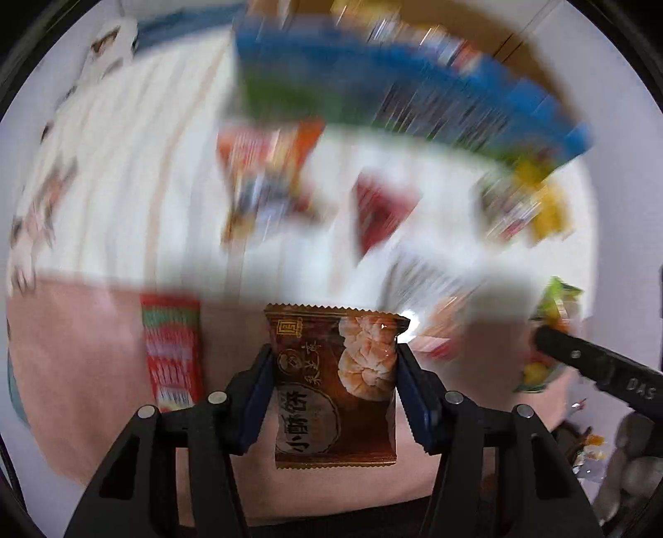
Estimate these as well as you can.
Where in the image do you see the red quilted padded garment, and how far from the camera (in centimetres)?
Not in view
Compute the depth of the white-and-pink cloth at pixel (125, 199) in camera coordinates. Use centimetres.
15.3 cm
